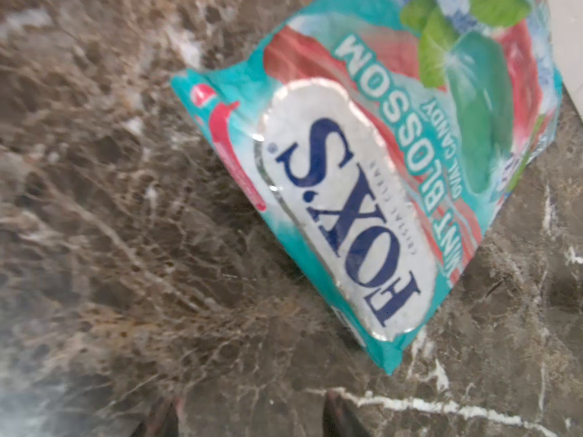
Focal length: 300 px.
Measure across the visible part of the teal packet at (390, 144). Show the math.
Physical size ~ 12.3 cm
Endpoints: (273, 231), (548, 29)
Size in pixels = sqrt((548 - 273)**2 + (231 - 29)**2) = 341 px
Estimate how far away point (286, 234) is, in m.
0.10
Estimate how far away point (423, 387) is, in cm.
16.0
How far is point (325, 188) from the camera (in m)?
0.09
